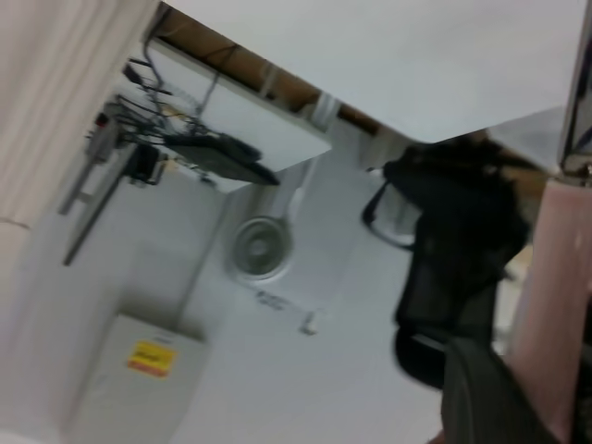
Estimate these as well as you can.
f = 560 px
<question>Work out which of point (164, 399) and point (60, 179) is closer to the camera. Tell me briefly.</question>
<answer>Point (60, 179) is closer to the camera.</answer>
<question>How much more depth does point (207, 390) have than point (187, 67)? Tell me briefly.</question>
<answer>About 1.89 metres.</answer>
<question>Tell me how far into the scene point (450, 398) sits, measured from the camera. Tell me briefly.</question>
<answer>Roughly 0.12 metres.</answer>
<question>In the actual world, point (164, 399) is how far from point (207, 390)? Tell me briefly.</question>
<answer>Just about 0.22 metres.</answer>
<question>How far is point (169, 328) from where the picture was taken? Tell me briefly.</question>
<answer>Point (169, 328) sits about 2.98 metres away.</answer>
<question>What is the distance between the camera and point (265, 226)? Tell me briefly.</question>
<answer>The depth is 2.41 metres.</answer>
